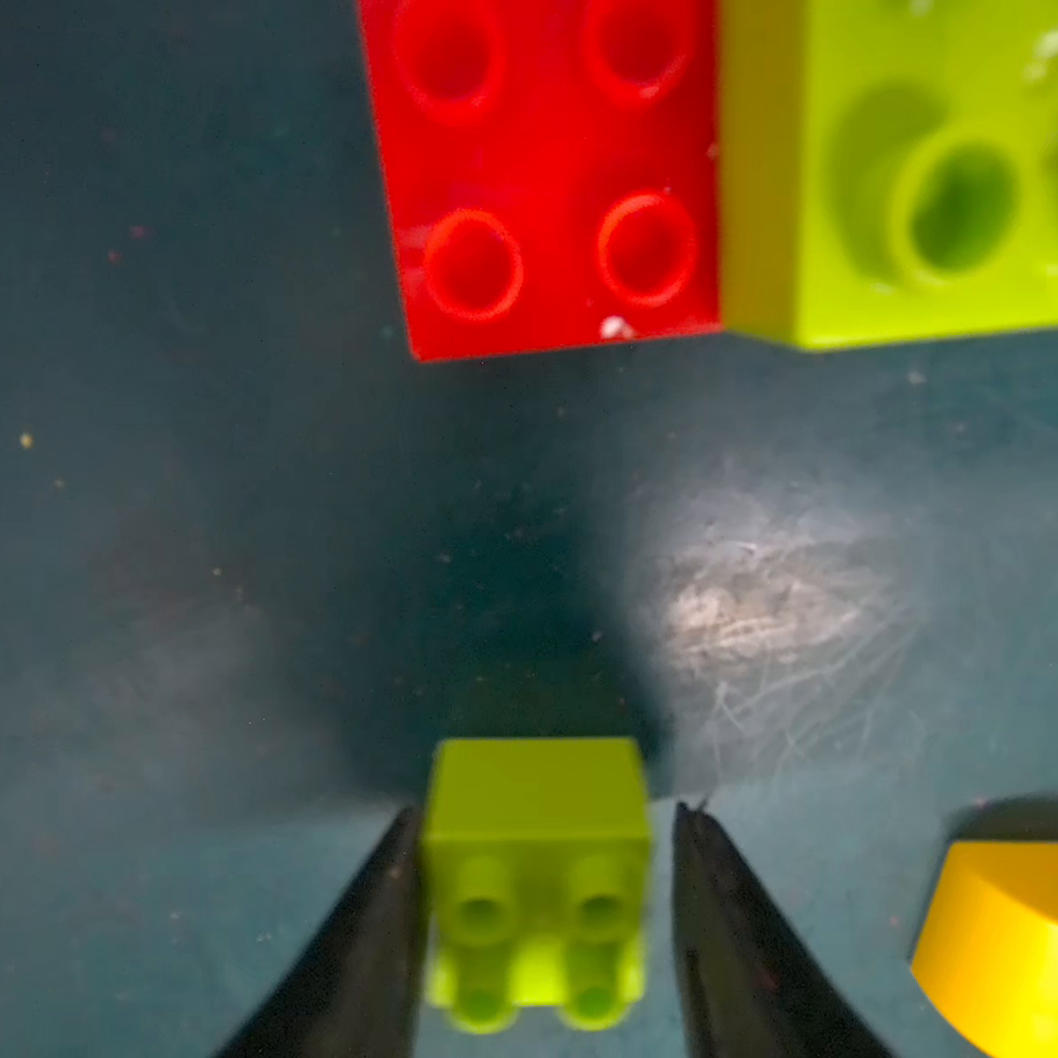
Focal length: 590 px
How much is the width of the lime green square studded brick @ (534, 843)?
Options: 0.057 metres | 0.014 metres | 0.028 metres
0.028 metres
